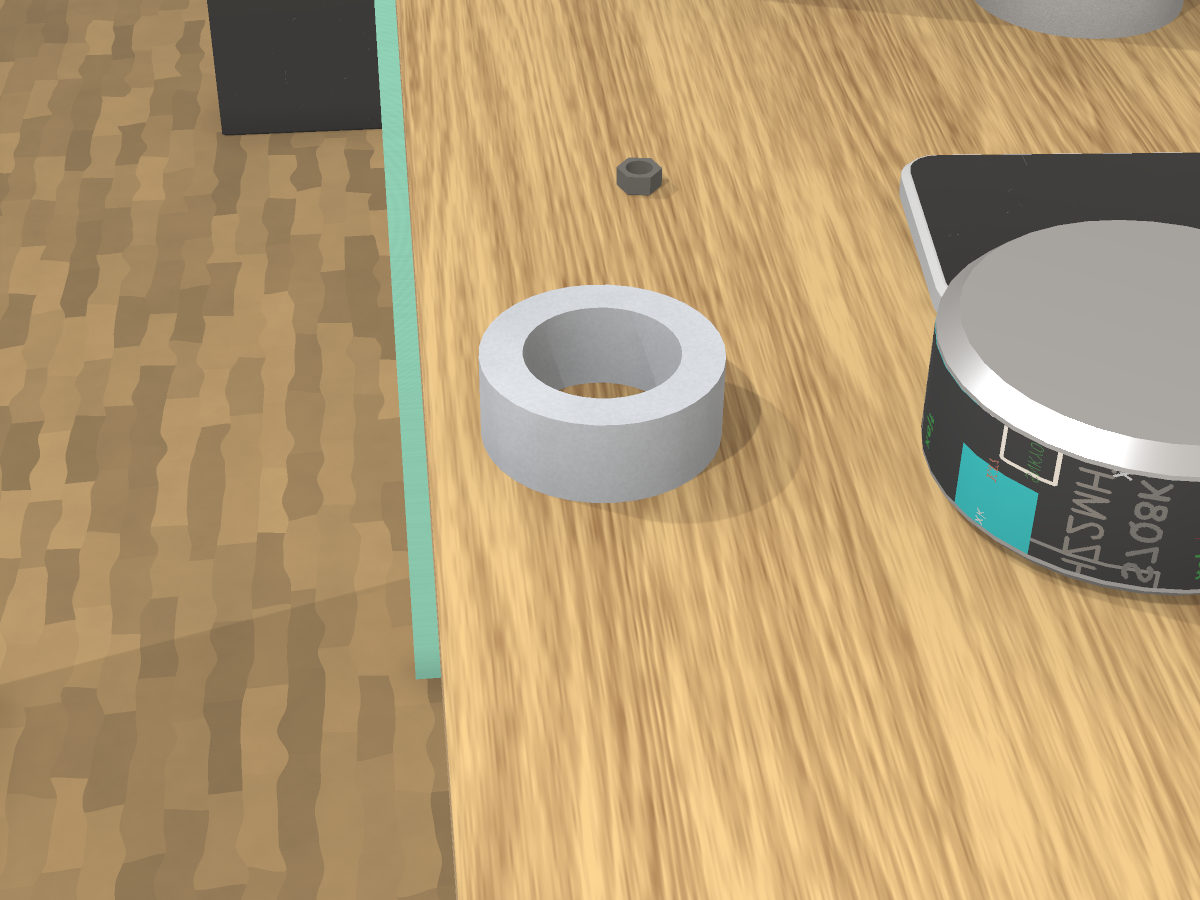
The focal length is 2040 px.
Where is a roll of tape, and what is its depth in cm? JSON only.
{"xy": [601, 431], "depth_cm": 38.9}
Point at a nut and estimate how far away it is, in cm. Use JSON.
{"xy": [639, 176], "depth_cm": 49.1}
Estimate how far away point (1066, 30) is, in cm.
56.5
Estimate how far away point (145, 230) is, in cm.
227.2
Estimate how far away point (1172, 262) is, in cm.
40.6
